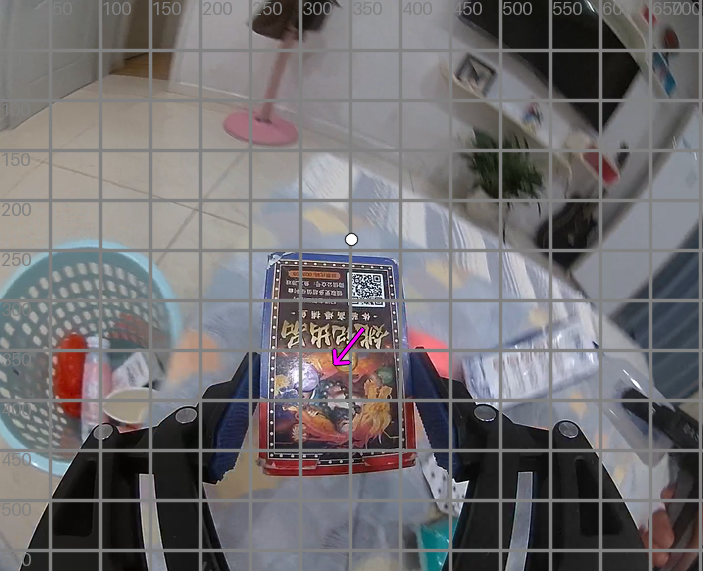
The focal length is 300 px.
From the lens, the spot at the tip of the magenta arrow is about 110 mm away.
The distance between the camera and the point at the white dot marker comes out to 336 mm.
